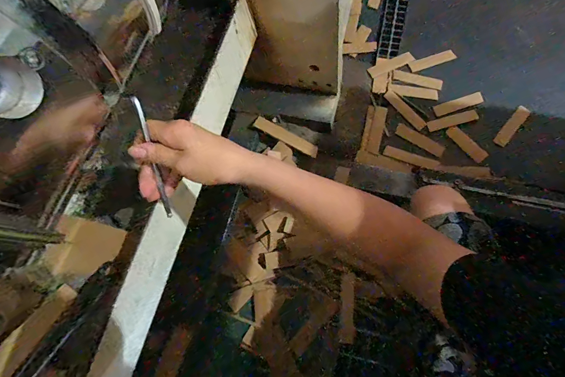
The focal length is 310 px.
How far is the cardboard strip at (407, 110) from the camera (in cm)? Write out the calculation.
Edges: (386, 92), (423, 128)
True size parallel to the image plane ≈ 16.9 cm
Size in pixels = √((423 − 386)² + (128 − 92)²) = 52 px
Depth = focal length × true size / size in pixels = 310 × 16.9 / 52 = 100.8 cm
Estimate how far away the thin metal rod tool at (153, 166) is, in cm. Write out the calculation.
Edges: (133, 96), (170, 217)
True size parallel to the image plane ≈ 13.7 cm
Size in pixels = √((170 − 133)² + (217 − 96)²) = 127 px
Depth = focal length × true size / size in pixels = 310 × 13.7 / 127 = 33.4 cm
